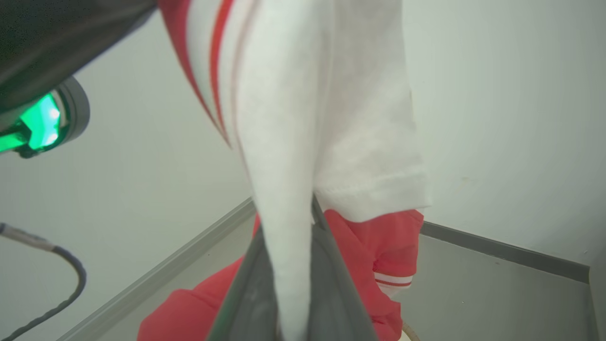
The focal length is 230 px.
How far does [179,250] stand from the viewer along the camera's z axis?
69.0cm

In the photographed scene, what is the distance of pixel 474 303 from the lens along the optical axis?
48.6cm

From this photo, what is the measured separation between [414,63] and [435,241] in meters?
0.490

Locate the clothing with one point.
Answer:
[303,118]

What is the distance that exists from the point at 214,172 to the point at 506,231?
808 mm

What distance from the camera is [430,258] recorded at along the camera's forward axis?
615 mm

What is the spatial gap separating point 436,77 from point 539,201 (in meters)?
0.331

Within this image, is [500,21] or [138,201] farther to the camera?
[138,201]

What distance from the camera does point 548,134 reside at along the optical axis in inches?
15.41

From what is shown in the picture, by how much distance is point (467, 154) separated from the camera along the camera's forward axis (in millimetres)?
498

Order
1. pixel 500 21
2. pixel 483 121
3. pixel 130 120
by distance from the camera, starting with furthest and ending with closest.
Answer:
pixel 130 120 > pixel 483 121 > pixel 500 21

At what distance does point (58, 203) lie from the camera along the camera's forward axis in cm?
46.0

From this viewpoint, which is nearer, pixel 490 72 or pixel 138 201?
pixel 490 72

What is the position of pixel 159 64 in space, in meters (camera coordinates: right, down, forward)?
(-0.355, -0.261, 0.580)

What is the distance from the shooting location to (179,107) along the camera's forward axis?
0.639 metres

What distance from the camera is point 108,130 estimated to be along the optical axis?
0.519 meters

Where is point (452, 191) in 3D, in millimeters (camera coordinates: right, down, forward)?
(366, 51, 555)

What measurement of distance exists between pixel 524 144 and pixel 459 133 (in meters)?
0.112
